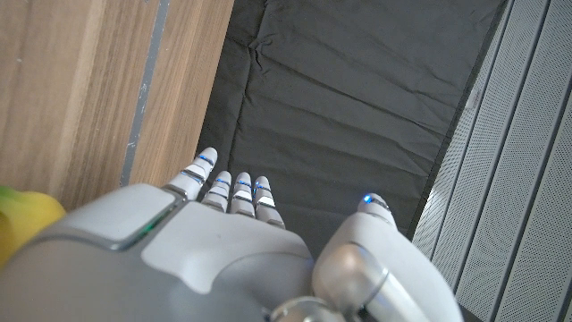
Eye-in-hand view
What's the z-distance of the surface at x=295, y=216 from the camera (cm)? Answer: About 68.2 cm.
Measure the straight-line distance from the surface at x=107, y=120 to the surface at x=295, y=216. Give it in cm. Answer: About 57.5 cm.
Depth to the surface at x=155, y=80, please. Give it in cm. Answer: About 24.1 cm.
